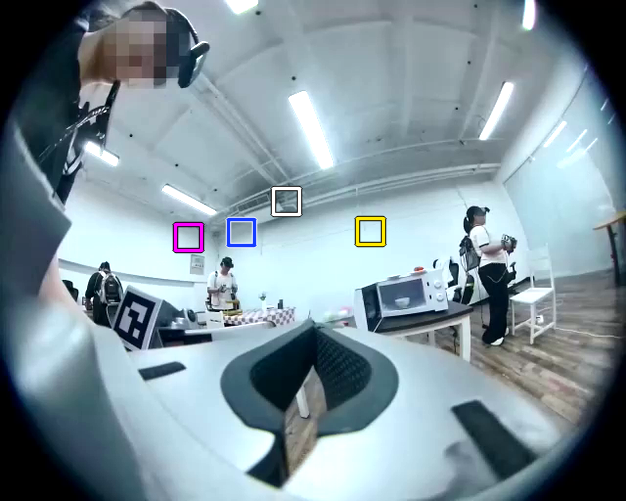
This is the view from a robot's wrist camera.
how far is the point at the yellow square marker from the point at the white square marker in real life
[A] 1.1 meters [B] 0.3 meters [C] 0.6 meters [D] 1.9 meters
D
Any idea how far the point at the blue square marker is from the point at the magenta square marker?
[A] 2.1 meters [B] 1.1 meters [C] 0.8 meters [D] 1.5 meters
D
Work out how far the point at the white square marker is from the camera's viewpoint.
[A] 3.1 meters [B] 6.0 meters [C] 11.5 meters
A
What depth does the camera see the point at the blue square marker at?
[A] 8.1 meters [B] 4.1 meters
B
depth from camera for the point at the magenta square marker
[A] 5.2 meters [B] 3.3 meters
B
